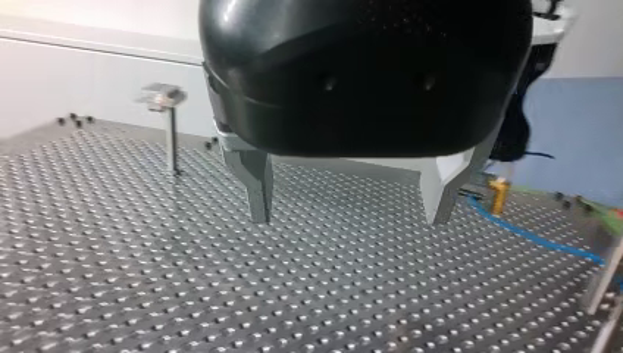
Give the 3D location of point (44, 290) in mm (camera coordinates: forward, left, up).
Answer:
(349, 211, -78)

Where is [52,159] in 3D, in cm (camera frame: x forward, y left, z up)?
(57.5, 33.9, 4.0)

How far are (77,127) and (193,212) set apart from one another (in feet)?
1.087

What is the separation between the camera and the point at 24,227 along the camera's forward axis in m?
0.426

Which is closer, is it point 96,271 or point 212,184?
point 96,271

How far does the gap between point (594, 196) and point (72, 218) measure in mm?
743

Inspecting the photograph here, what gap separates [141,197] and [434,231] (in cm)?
33.6

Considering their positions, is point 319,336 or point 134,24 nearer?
point 319,336

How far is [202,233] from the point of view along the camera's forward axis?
454 mm

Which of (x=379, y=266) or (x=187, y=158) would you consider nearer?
(x=379, y=266)

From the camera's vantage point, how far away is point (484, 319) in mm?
376

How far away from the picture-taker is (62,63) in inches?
47.50

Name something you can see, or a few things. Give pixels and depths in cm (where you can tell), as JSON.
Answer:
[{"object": "pale post", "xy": [606, 271]}, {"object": "clip-topped post", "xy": [171, 133], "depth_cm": 55.2}]

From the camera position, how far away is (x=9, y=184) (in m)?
0.500

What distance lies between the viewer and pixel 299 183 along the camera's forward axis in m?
0.598

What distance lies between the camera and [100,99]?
1.231 metres

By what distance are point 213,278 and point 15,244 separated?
18.2 cm

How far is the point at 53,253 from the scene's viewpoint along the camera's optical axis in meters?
0.394
